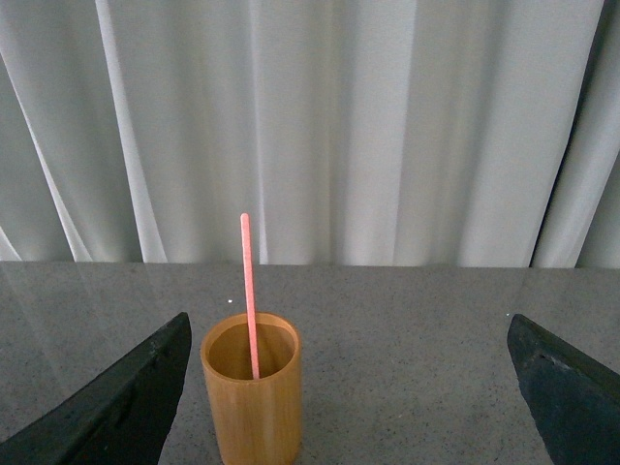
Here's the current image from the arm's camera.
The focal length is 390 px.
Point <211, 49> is 327 millimetres above the tabletop.
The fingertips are 290 millimetres off the tabletop.
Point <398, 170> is 171 millimetres above the tabletop.
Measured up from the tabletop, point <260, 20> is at 360 millimetres.
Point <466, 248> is 29 millimetres above the tabletop.
